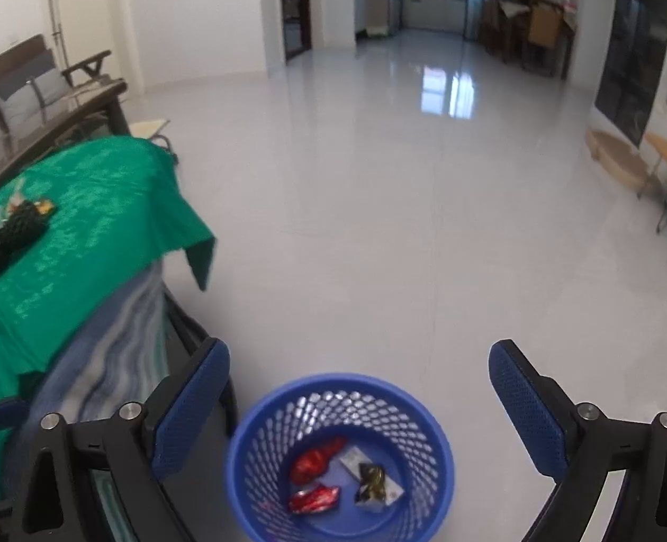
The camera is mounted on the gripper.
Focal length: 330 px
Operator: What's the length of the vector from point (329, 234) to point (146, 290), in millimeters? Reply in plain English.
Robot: The distance separating point (329, 234) and point (146, 290) is roughly 675 mm.
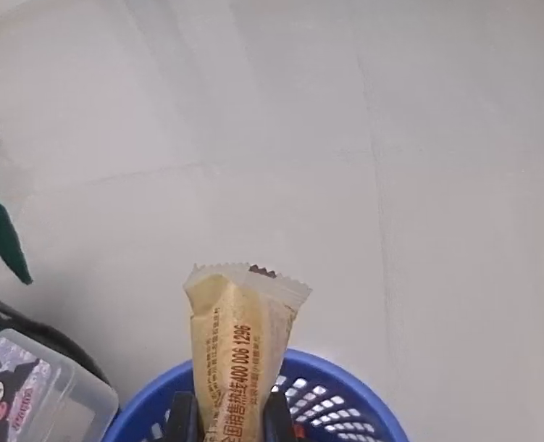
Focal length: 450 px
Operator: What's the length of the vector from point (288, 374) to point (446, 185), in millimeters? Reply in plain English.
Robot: The distance separating point (288, 374) and point (446, 185) is roughly 506 mm.
